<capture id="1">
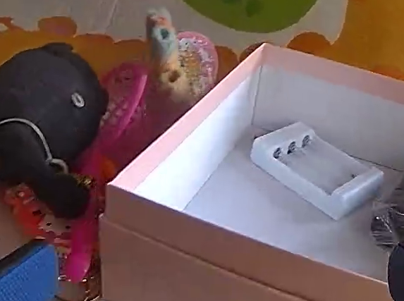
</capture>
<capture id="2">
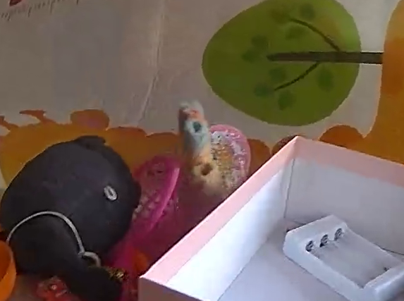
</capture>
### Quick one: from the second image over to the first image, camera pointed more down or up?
down

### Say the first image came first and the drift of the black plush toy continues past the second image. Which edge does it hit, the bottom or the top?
the bottom

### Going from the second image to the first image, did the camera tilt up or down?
down

